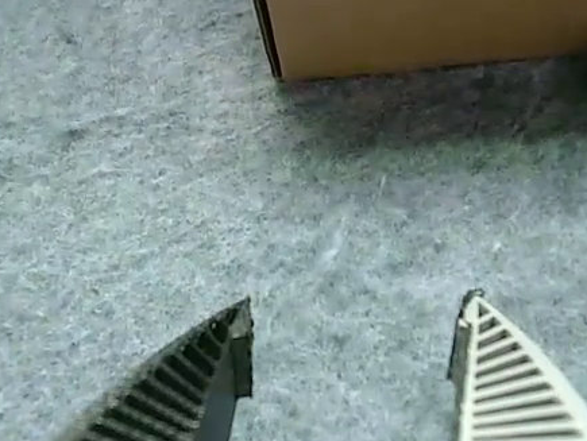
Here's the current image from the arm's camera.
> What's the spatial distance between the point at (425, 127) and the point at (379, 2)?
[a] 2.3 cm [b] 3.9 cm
b
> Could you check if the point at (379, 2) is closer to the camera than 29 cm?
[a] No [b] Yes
b
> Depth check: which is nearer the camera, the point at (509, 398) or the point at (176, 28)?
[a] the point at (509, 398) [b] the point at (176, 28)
a
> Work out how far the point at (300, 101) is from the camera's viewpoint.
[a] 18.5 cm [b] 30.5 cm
a
